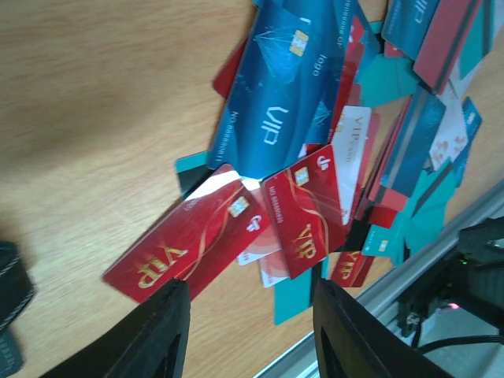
Question: At what distance from the camera does the blue card at 408,19 appear?
Answer: 20.1 cm

Question: What is the maximum extent of the red VIP card at 197,240?
Answer: 8.3 cm

Question: Judging from the image, how far is the red VIP card at 197,240 from the blue card at 408,19?
Answer: 19.6 cm

